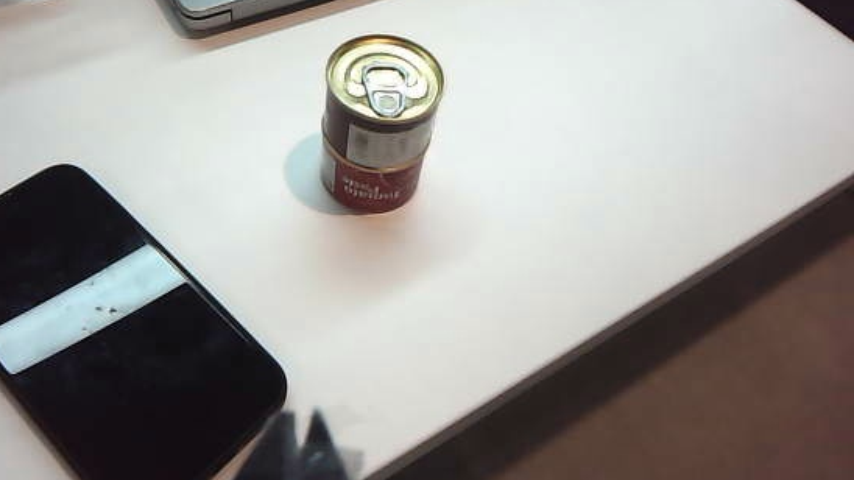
Does the phone lie closer than 0.32 m to the tips of the claw? Yes
